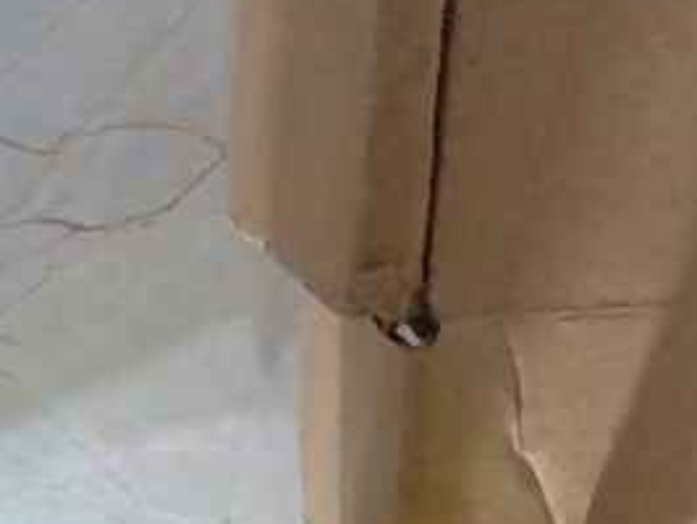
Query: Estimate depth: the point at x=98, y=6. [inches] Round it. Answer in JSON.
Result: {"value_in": 4}
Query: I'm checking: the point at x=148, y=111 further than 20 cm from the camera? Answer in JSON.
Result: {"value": false}
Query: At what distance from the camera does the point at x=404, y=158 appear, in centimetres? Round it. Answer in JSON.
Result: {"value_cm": 8}
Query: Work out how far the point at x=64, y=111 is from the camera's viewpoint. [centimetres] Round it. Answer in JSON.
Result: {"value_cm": 11}
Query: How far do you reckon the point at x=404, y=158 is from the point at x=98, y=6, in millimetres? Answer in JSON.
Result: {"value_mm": 50}
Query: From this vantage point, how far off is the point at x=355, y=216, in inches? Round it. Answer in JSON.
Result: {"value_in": 3}
